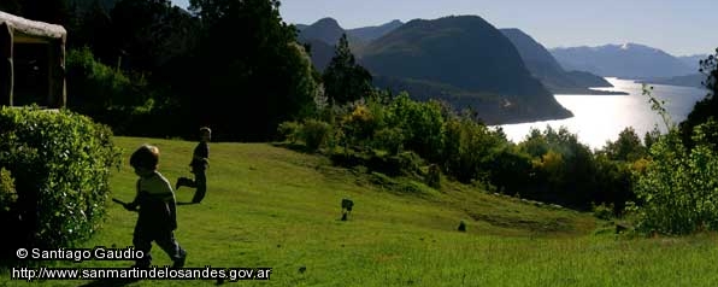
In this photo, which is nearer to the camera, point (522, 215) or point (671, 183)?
point (671, 183)

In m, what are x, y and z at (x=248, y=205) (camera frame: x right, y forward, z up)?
(-4.47, 27.25, -2.51)

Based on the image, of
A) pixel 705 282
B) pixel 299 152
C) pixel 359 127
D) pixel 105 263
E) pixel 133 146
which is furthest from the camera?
pixel 359 127

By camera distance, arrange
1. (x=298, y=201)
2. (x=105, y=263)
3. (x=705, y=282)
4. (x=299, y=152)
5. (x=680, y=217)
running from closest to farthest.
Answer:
(x=705, y=282) → (x=105, y=263) → (x=680, y=217) → (x=298, y=201) → (x=299, y=152)

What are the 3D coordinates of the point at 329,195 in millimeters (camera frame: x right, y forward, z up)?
(-1692, 38563, -3005)

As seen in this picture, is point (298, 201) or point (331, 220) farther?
point (298, 201)

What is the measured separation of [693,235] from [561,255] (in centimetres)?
775

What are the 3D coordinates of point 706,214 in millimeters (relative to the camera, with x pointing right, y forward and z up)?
(12407, 24000, -2515)

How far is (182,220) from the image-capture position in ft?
67.8

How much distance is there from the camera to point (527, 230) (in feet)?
131

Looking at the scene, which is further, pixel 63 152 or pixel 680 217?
pixel 680 217

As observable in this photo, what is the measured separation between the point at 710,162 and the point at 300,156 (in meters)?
32.6

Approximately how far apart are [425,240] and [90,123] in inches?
438

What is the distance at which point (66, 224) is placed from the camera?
45.6 feet

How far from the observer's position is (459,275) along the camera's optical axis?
12.9m

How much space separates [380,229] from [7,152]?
14.5 metres

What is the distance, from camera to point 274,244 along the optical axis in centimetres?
1798

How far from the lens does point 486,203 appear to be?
49031 mm

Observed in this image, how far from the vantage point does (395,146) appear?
63.8 meters

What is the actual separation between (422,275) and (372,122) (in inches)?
2333

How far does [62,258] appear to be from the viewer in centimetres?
1363

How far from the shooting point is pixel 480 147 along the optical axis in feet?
258

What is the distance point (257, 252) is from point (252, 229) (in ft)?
15.2
